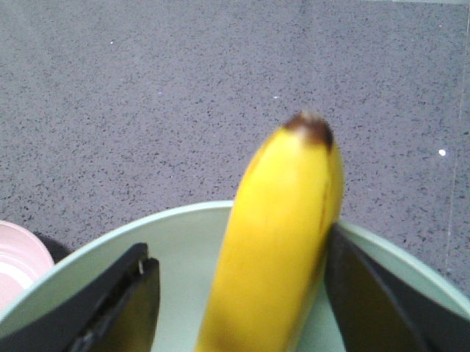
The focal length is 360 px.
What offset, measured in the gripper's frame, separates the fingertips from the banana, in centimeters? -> right by 1.4 cm; up by 1.9 cm; forward by 0.4 cm
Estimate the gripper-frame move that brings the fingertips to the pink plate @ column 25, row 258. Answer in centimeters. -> left by 14.7 cm; down by 7.6 cm; forward by 11.5 cm
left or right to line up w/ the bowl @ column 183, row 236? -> left
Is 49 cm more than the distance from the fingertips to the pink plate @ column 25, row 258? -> yes
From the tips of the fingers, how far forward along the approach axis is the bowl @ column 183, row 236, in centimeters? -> ~4.0 cm
